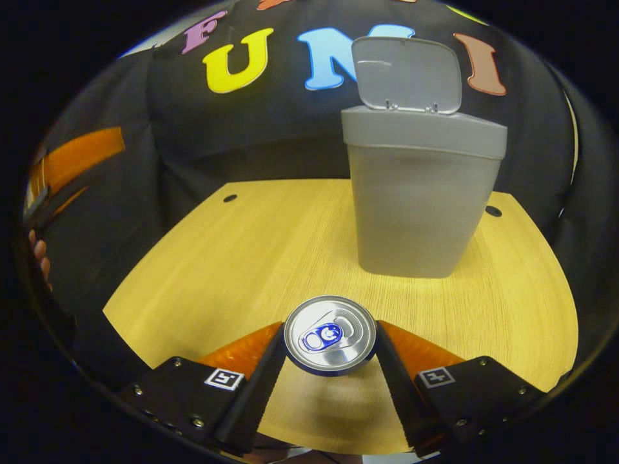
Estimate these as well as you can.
Check: pixel (245, 162) nearer than 67 inches to camera? Write 1 for yes and 0 for no.

1

Measure the straight-line distance from pixel (441, 267) to pixel (296, 99). Use a full sentence.

Taking depth into account, pixel (441, 267) and pixel (296, 99) are 23.6 inches apart.

What distance separates pixel (423, 248) from the camera? Use a full sentence.

The camera's distance to pixel (423, 248) comes out to 9.9 inches.

Depth to pixel (310, 168), please. Use a full sentence.

From where the picture was taken, pixel (310, 168) is about 26.0 inches away.

Which of these is closer to the viewer: pixel (441, 267) or pixel (166, 266)? Use a full sentence.

In the comparison between pixel (441, 267) and pixel (166, 266), the closer to the camera is pixel (441, 267).

What is the distance between the camera and pixel (460, 167)? Use a full sentence.

Pixel (460, 167) appears at a camera distance of 6.3 inches.

